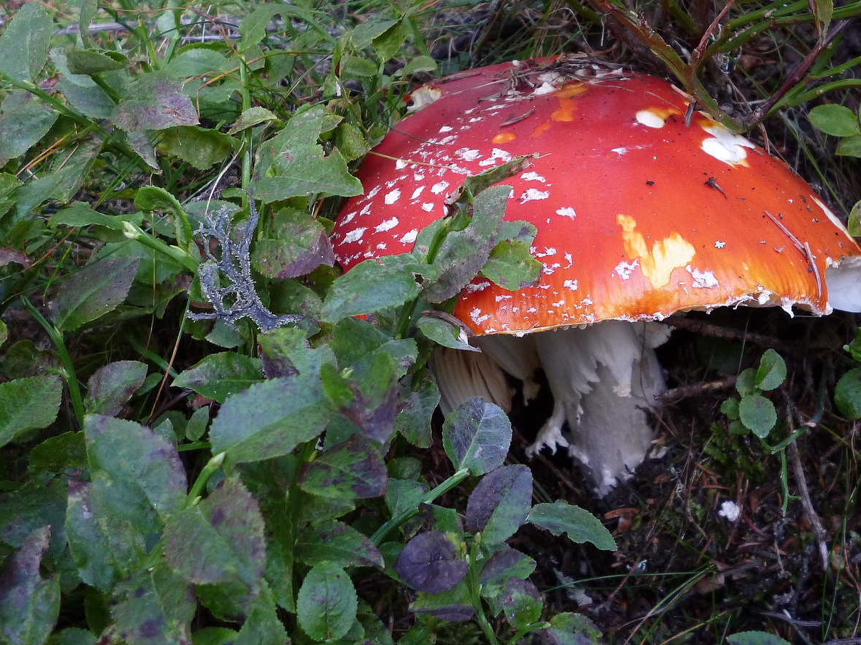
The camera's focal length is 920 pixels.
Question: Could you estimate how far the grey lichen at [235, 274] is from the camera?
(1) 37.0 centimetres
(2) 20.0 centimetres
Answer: 2

